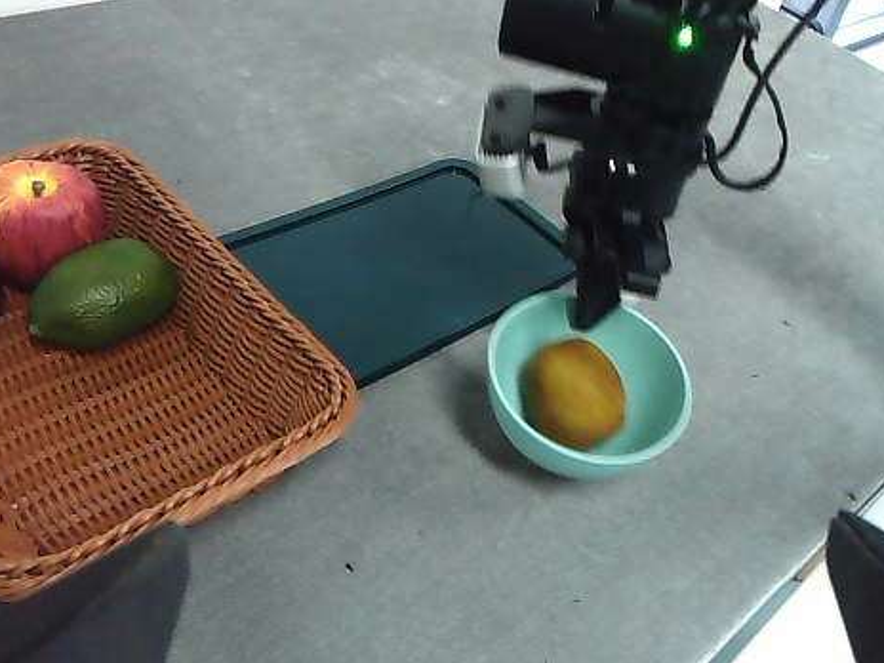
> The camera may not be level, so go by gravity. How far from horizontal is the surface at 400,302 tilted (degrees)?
0
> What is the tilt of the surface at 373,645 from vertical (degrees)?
90
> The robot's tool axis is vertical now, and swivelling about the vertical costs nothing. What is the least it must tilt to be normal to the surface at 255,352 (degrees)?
69
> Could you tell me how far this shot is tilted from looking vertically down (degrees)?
46
